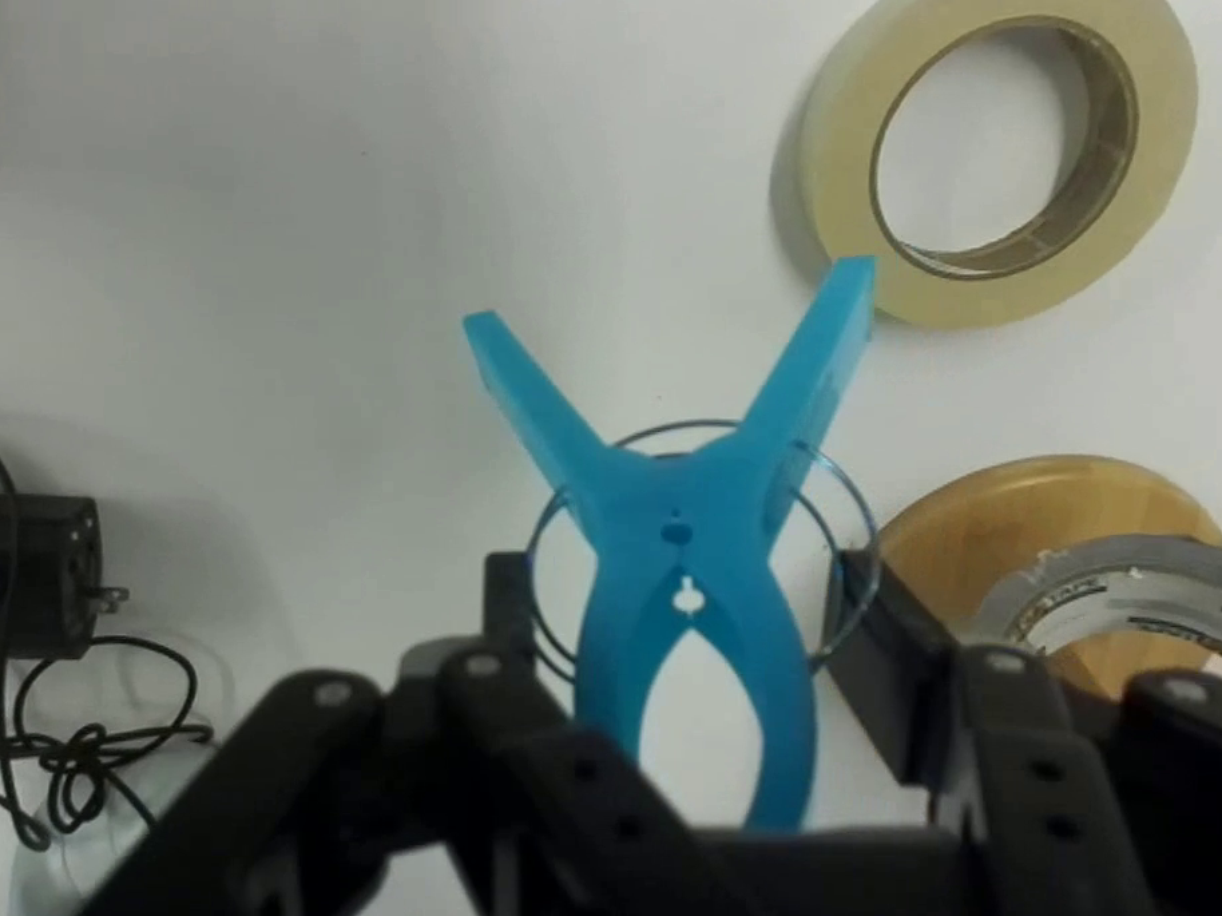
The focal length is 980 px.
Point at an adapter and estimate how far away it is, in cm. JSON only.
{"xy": [58, 599], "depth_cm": 38.3}
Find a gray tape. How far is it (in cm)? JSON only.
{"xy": [1187, 590], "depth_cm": 31.2}
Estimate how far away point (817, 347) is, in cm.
18.8
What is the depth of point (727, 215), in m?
0.35
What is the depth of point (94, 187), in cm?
34.8
